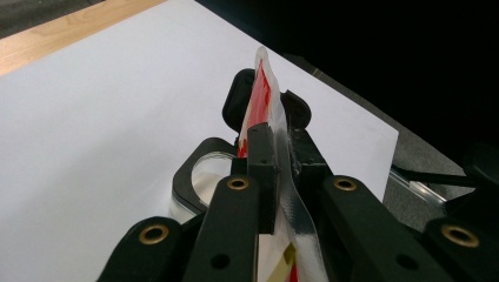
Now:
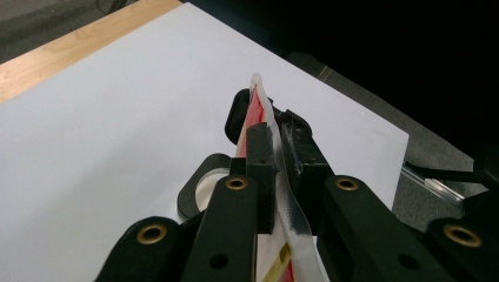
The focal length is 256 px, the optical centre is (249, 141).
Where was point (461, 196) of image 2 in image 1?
[444, 199]
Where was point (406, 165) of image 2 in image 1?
[392, 167]
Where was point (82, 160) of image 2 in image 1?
[72, 144]
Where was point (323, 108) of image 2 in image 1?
[316, 103]
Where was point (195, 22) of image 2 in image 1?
[191, 14]
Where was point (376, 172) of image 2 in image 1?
[367, 166]
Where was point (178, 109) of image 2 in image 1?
[172, 98]
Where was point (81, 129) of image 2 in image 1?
[72, 113]
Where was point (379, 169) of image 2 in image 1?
[370, 164]
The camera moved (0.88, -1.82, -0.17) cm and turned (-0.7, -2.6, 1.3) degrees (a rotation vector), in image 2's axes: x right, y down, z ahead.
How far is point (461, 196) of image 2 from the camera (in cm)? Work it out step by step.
Same point in image 1: (444, 199)
Lens distortion: small
Corrected for the turn = (444, 199) rotated by (0.7, 2.6, -1.3) degrees = (464, 193)
Shift in x = 464 - 461 = 3 px, too small to triangulate
Depth by eye ≈ 130.9 cm
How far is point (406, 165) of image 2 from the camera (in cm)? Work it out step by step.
Same point in image 1: (392, 167)
Lens distortion: small
Corrected for the turn = (392, 167) rotated by (0.7, 2.6, -1.3) degrees = (408, 161)
Shift in y = 161 - 165 = -4 px, too small to triangulate
Depth by eye ≈ 133.8 cm
